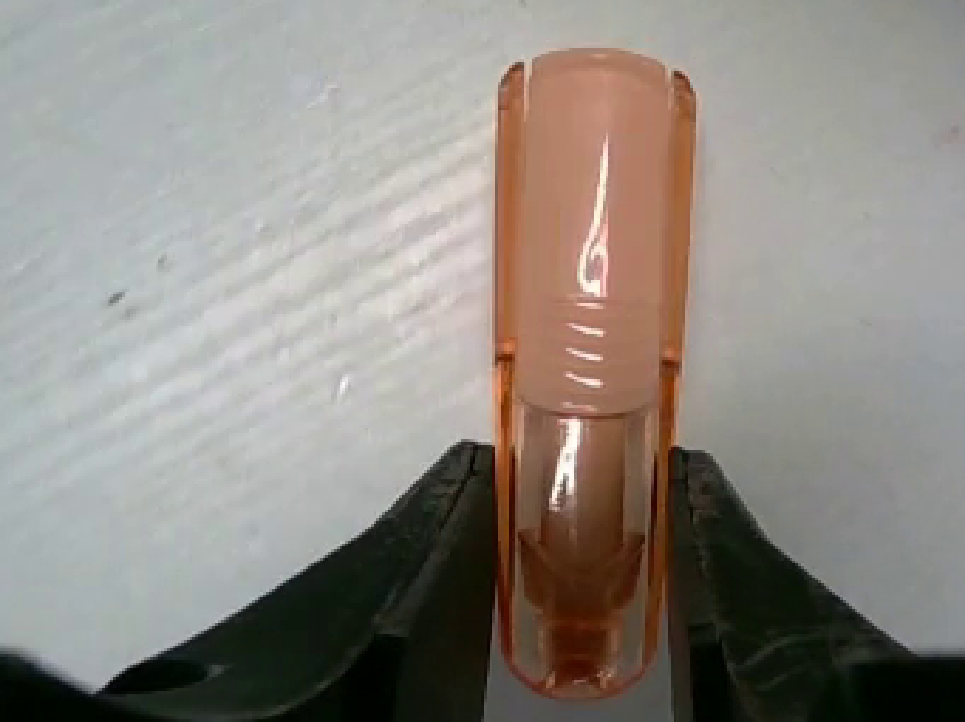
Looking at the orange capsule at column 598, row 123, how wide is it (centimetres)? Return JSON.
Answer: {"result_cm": 2.5}
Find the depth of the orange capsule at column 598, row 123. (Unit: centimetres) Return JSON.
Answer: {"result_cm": 14.8}
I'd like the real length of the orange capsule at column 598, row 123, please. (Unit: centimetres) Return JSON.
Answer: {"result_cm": 8.6}
